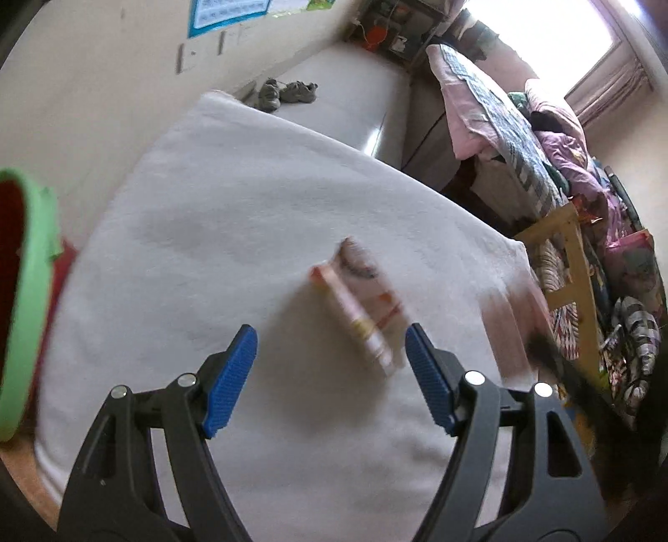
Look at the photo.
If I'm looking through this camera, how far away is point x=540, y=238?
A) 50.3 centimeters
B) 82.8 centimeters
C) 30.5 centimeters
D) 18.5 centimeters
A)
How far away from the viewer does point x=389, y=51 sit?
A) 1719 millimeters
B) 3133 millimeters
A)
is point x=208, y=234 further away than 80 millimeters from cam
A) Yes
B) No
A)
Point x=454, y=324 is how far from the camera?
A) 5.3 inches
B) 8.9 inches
B)
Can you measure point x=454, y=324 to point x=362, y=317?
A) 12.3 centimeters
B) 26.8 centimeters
A)
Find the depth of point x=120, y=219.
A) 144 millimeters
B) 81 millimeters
A)
